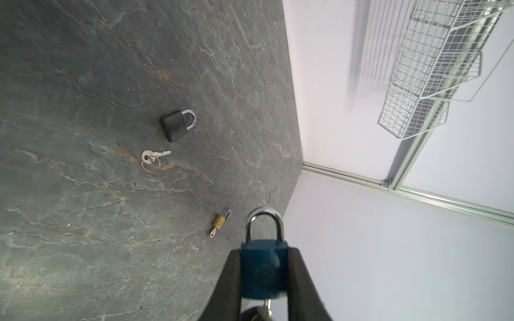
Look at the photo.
Query: Reading the picture as a north-up map, is the blue padlock at <263, 253> further north than the small padlock at <174, 122>? Format: JSON
Result: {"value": "no"}
Query: If you scanned the image starting at its right edge, which would you reach last, the silver shackle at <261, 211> or the small padlock at <174, 122>? Format: JSON
Result: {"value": "the small padlock"}
Query: Would sliding the small padlock at <174, 122> a little rightward in the image bring it nearer to the silver shackle? Format: JSON
Result: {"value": "yes"}
Query: To focus on the silver shackle instead of the small padlock at <174, 122>, should a photographer set the lens farther or nearer? Format: JSON
Result: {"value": "nearer"}
Query: Suppose a lens blur is added that grows stronger with distance from the camera. Which of the small padlock at <174, 122> or the silver shackle would be more blurred? Format: JSON
Result: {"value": "the small padlock"}
